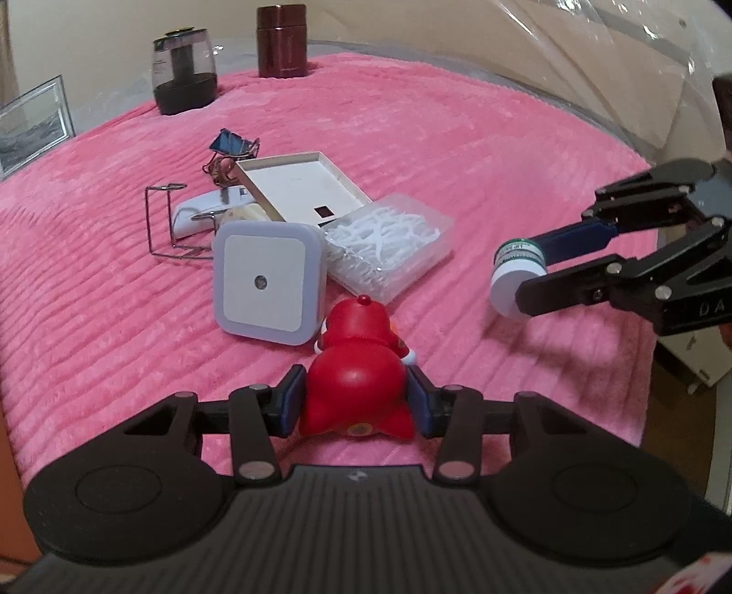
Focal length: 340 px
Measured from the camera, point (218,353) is 177 millimeters away.
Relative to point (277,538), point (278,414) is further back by 59 millimeters.
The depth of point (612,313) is 205 millimeters.
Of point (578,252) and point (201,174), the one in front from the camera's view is point (578,252).
